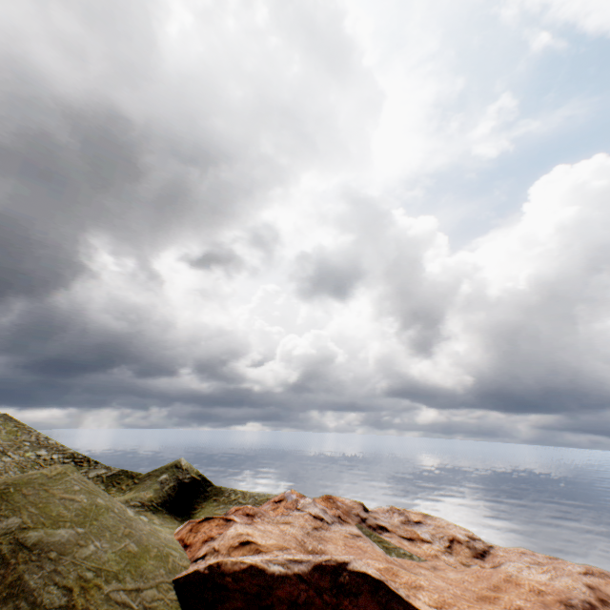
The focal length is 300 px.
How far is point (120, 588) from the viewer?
14.1 m

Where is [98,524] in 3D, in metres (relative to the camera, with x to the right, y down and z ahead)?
(-11.06, 11.77, 16.34)

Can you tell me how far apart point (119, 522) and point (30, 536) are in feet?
14.9

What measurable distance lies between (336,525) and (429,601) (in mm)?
11545

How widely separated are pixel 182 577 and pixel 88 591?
490cm

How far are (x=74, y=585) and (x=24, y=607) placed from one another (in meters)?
1.73

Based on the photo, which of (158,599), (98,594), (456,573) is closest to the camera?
(98,594)

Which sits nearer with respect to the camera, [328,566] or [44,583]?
[44,583]

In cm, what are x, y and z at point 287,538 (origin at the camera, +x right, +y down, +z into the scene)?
(-129, 1709, 2228)

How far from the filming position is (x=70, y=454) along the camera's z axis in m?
40.2

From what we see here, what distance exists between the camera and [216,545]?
18.8 m

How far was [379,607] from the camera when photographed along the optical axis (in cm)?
1593

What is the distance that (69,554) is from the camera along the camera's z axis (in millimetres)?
13930

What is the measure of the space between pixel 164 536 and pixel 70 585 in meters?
8.39

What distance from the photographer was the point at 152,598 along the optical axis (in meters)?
14.7

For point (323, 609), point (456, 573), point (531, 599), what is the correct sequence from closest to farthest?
point (323, 609)
point (531, 599)
point (456, 573)

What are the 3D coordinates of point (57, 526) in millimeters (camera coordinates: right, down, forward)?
(-12132, 10870, 14961)

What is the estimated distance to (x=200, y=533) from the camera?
21.2 meters

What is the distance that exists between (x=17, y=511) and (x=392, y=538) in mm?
32424

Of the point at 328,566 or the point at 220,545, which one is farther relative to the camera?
the point at 220,545

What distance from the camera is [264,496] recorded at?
34125mm

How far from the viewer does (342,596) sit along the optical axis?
1623 centimetres

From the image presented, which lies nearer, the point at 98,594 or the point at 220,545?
the point at 98,594
